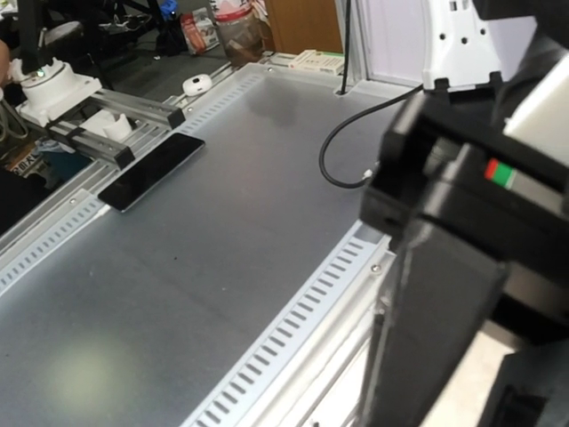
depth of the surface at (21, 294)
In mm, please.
Roughly 516 mm.

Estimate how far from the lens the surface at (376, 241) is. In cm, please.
The depth is 45.0 cm.

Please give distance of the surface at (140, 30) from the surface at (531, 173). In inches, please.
Around 145.8 in, point to point.

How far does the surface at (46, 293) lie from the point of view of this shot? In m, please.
The depth is 0.508 m.

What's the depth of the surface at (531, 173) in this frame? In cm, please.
I'd say 8.5 cm.

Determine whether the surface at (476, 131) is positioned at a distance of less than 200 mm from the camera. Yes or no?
yes

